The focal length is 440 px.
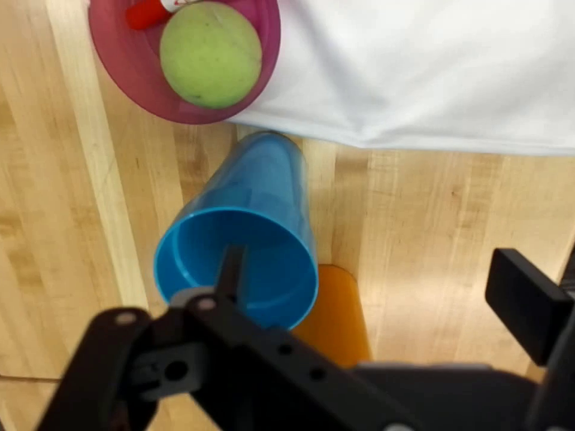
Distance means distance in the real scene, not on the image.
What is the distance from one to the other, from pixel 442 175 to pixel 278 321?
190 millimetres

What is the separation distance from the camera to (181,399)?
50.3cm

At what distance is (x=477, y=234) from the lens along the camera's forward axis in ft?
1.239

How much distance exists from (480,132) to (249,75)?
0.594 ft

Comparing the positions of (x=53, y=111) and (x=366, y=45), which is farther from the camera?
(x=53, y=111)

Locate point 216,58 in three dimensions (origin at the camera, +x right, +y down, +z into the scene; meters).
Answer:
(-0.042, -0.092, 0.258)

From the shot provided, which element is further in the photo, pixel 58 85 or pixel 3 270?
pixel 3 270

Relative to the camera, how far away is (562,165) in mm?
342

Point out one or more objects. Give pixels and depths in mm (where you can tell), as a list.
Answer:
- marker (147, 12)
- pink bowl (124, 71): 291 mm
- blue cup (271, 179): 253 mm

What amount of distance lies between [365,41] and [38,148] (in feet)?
0.900

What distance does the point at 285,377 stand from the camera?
0.081 metres

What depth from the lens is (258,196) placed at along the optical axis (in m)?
0.226

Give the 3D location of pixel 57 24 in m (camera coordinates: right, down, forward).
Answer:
(-0.164, -0.137, 0.315)

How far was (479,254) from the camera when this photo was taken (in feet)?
1.268

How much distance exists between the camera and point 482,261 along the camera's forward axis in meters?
0.390

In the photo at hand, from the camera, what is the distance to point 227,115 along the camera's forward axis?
296mm

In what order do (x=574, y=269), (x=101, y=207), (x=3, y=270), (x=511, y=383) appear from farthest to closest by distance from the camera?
(x=574, y=269)
(x=3, y=270)
(x=101, y=207)
(x=511, y=383)

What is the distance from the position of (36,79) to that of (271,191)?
22.5 centimetres
